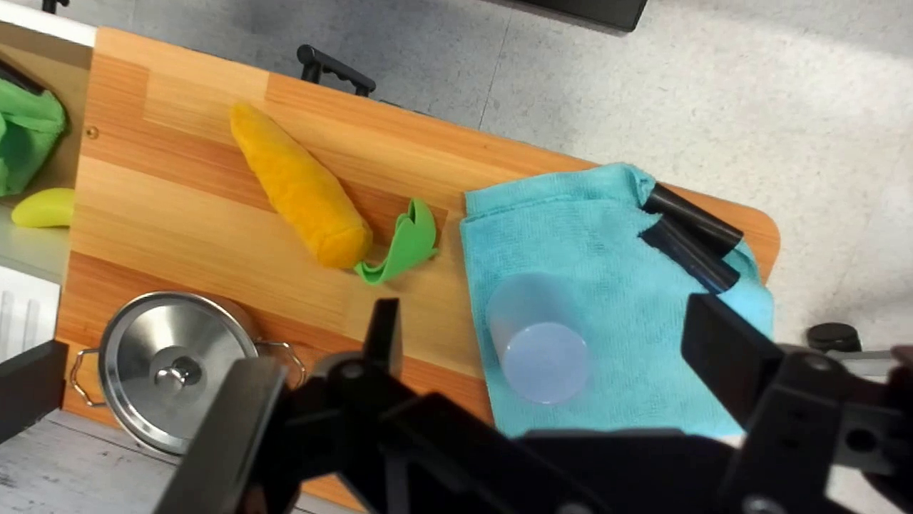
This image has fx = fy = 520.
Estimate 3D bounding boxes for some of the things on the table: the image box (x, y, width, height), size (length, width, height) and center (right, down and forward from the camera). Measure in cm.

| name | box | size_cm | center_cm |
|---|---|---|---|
| yellow plush carrot | [230, 103, 142, 165] | [10.4, 3.1, 4.3] | [-8.2, -4.1, 28.2] |

